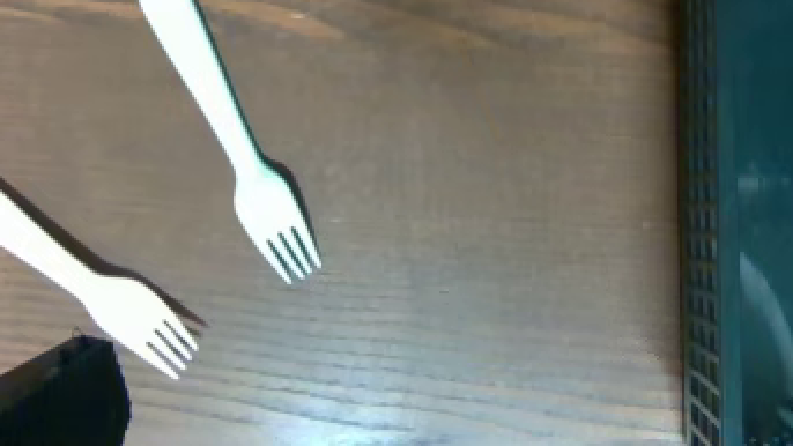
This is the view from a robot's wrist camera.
Relative to the gripper, the white fork located at (264, 202) is on the left.
Looking down the gripper's axis, the fingertips are behind the white fork located at (264, 202) by 8.7 inches.
